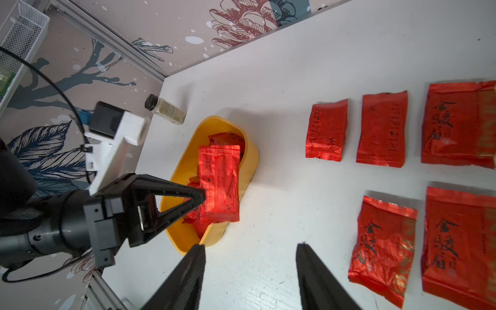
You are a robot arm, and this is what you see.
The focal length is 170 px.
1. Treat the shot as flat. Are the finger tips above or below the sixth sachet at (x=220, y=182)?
below
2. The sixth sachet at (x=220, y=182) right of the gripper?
no
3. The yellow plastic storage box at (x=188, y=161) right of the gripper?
no
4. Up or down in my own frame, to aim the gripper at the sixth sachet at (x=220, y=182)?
down
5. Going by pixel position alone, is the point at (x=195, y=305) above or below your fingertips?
below
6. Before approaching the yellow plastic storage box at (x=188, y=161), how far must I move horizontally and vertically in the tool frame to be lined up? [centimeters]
left 14.4cm / down 11.0cm
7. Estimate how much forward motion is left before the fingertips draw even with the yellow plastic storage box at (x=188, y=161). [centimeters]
approx. 29.2cm
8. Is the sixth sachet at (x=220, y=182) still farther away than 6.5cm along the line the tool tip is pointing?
yes
